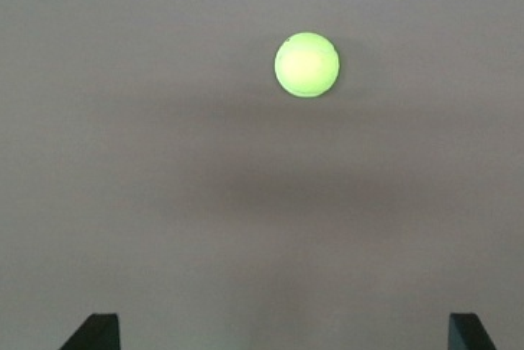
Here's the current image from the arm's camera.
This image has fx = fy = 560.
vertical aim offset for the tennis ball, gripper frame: 80 mm up
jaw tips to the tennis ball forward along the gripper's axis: 397 mm
